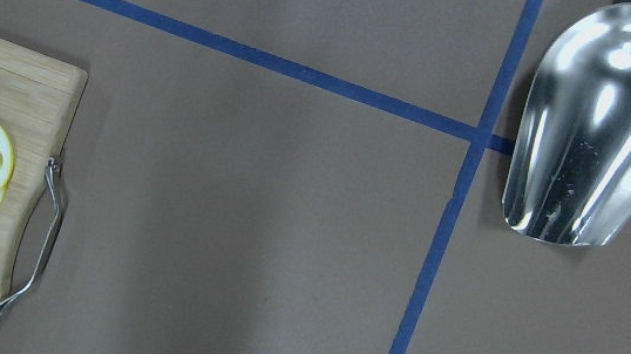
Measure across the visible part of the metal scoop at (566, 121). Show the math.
Physical size ≈ 12.9 cm
Opposite edges: (566, 31), (566, 244)
Size in pixels = 244 - 31 = 213 px
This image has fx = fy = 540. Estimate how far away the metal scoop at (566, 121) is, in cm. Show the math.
Distance from the camera = focal length · physical size / size in pixels = 540 · 12.9 / 213 = 32.7 cm
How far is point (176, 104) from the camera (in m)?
0.364
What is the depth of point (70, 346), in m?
0.368
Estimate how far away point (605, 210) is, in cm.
32.5
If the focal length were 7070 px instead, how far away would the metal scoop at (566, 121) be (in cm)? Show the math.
Distance from the camera = focal length · physical size / size in pixels = 7070 · 12.9 / 213 = 428.2 cm
